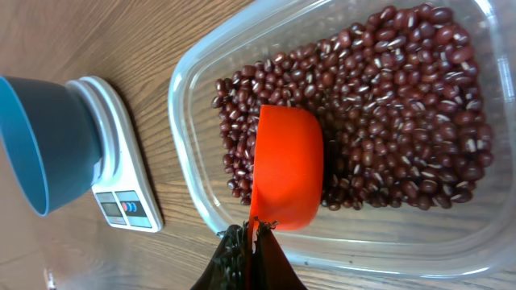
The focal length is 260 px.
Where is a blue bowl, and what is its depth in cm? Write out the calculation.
Pixel: (47, 125)
Opposite edges: (29, 80), (72, 200)
Size in pixels = √((72 - 29)² + (200 - 80)²) = 127 px
Actual size ≈ 13.8 cm
Depth = focal length · actual size / size in pixels = 260 · 13.8 / 127 = 28.3 cm
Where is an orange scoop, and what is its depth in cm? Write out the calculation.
Pixel: (287, 177)
Opposite edges: (283, 229), (293, 108)
Size in pixels = √((293 - 283)² + (229 - 108)²) = 121 px
Actual size ≈ 5.7 cm
Depth = focal length · actual size / size in pixels = 260 · 5.7 / 121 = 12.2 cm
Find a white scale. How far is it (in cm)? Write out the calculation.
Pixel: (122, 190)
Opposite edges: (85, 76), (135, 230)
Size in pixels = √((135 - 85)² + (230 - 76)²) = 162 px
Actual size ≈ 21.6 cm
Depth = focal length · actual size / size in pixels = 260 · 21.6 / 162 = 34.7 cm
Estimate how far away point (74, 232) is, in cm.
61.6
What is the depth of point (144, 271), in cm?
41.6
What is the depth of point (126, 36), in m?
0.30
